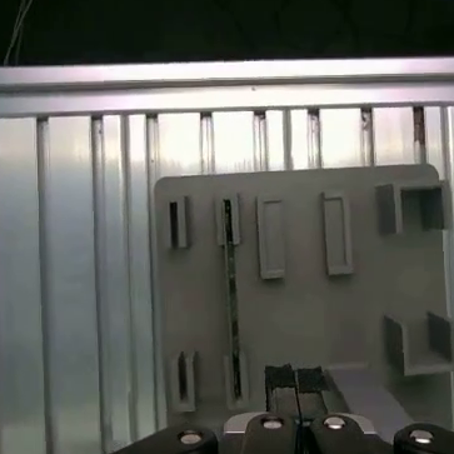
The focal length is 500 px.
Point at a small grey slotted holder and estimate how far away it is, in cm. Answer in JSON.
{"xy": [337, 253], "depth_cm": 35.0}
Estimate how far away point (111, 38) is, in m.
1.171
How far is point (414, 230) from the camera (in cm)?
36.2
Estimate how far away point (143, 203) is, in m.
0.362
